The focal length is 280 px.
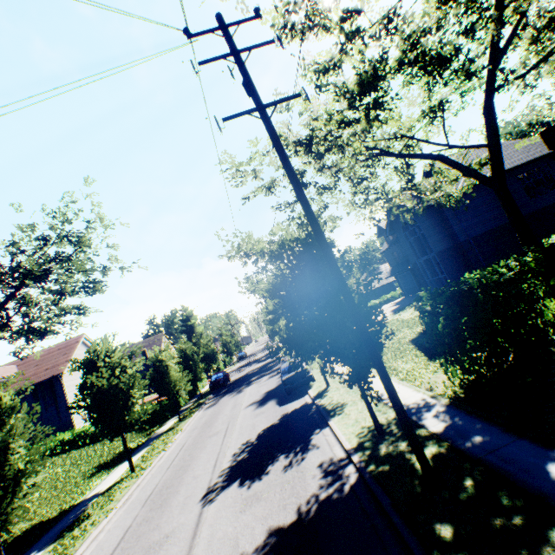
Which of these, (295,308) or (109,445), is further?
(109,445)

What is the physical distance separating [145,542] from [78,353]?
33.6 meters

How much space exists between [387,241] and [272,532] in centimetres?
3706

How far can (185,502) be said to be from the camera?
9.13 m

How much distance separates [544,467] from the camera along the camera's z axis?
4.84 m

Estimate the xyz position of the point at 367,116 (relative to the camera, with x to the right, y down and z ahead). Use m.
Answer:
(2.92, -5.24, 9.04)

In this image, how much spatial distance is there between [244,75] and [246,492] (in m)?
11.4

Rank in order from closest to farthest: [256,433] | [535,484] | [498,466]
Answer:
[535,484], [498,466], [256,433]

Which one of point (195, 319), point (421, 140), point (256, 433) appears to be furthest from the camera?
point (195, 319)

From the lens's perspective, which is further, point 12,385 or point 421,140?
point 12,385

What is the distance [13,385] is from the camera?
30578 millimetres

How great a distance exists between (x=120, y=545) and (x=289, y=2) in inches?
633

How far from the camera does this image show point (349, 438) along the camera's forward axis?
8.60m

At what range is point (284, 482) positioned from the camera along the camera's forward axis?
791 centimetres

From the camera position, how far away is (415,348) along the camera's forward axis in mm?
15078

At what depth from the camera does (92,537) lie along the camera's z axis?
9266 mm

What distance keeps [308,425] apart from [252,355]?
5554 centimetres

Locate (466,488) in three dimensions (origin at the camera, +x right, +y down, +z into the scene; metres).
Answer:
(3.46, 3.86, 5.07)

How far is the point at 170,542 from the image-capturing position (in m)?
7.35

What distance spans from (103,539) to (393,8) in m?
17.9

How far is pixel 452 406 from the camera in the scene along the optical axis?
7984mm

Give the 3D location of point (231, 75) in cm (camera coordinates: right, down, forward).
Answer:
(-121, -538, 737)

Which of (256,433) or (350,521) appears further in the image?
(256,433)
